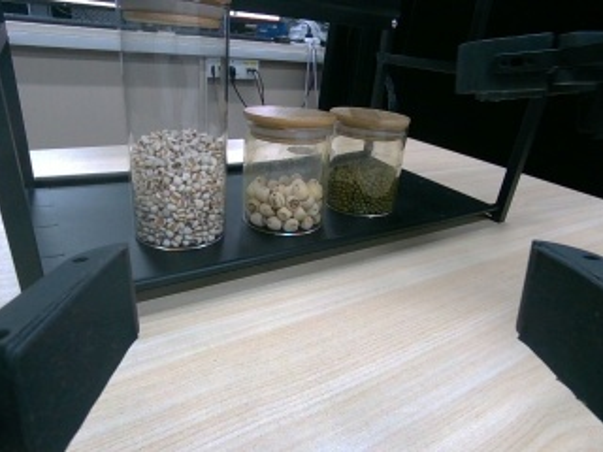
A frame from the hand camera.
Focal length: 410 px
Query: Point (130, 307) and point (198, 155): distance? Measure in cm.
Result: Just about 20.6 cm.
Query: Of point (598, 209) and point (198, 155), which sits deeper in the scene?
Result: Point (598, 209) is deeper.
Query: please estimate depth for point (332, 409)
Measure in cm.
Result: The depth is 19.7 cm.
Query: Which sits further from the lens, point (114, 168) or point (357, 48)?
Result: Point (357, 48).
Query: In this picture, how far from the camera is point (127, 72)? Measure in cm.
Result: About 26.4 cm from the camera.
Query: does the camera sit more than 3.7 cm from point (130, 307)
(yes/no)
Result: Yes.
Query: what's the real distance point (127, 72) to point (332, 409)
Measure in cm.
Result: Estimated: 23.8 cm.
